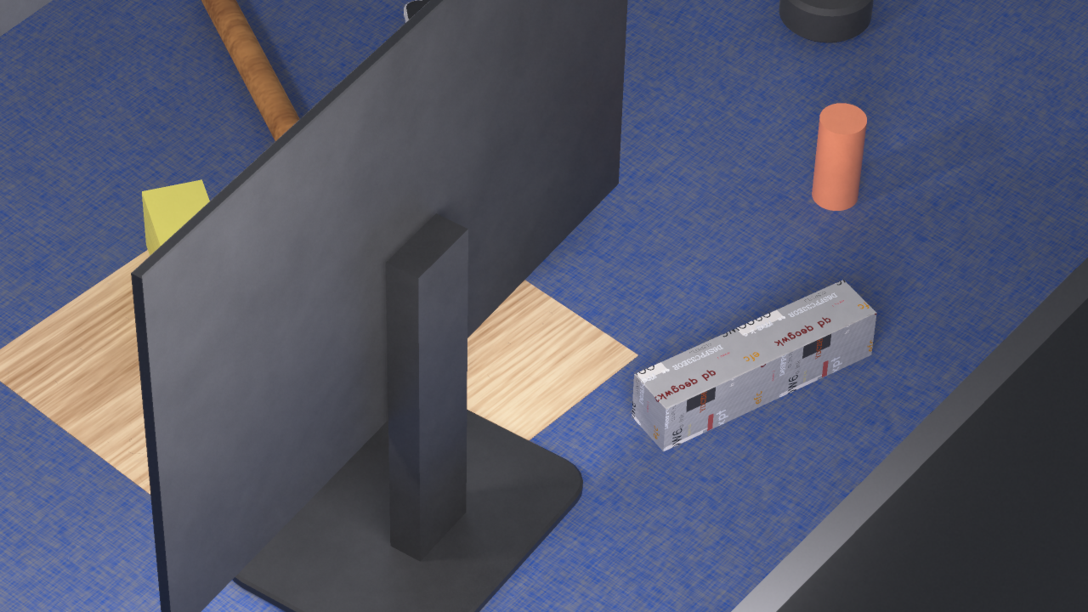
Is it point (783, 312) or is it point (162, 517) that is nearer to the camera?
point (162, 517)

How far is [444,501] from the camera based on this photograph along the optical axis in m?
2.337

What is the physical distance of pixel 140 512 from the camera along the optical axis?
7.829 ft

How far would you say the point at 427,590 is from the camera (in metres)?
2.327

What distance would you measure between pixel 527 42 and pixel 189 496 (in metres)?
0.376

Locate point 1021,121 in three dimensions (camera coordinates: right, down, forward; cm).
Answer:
(37.4, -14.4, 269.5)

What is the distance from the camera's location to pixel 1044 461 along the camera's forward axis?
2.255 metres

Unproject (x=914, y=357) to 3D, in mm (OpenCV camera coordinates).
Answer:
(270, 37, 2509)

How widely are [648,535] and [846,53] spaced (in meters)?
0.541

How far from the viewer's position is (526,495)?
239.0 centimetres

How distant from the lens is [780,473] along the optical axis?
2.425 meters

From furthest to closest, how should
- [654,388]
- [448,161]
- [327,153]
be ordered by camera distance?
[654,388], [448,161], [327,153]

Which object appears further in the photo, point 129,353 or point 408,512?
point 129,353

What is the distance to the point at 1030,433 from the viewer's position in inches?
86.81

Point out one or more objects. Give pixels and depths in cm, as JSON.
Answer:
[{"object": "cylinder", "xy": [839, 156], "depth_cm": 257.9}]

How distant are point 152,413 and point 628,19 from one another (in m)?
0.886

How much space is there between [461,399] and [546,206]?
0.152 metres

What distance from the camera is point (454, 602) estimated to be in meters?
2.320
